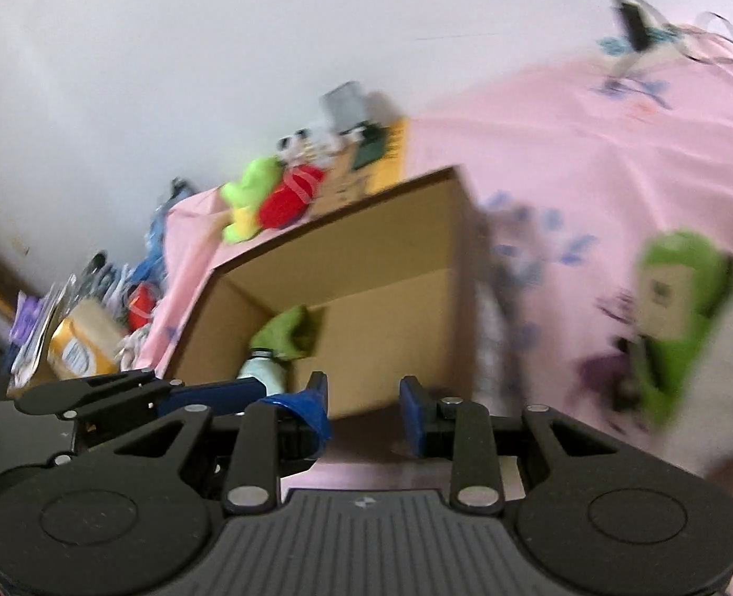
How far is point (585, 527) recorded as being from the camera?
45 mm

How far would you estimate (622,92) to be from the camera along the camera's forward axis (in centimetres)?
39.1

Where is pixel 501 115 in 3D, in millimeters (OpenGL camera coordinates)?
(202, 271, -514)

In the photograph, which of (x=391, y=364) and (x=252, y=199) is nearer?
(x=391, y=364)

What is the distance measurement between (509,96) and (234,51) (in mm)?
509

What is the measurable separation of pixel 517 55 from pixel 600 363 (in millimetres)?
554

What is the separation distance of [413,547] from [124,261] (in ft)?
4.492

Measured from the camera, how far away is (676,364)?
163mm

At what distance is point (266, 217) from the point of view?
0.696 metres

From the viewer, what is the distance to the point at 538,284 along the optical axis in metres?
0.320

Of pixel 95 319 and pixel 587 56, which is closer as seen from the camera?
pixel 587 56

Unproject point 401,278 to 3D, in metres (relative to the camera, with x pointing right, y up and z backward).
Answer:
(0.038, 0.021, -0.419)

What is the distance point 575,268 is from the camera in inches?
12.00

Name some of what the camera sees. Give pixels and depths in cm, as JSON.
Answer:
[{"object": "red toy", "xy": [290, 197], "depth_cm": 68.0}]

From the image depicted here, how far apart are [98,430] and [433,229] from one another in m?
0.313

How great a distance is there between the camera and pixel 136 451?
6.8 centimetres

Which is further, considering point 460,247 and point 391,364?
point 391,364

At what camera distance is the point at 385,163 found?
1.967 feet
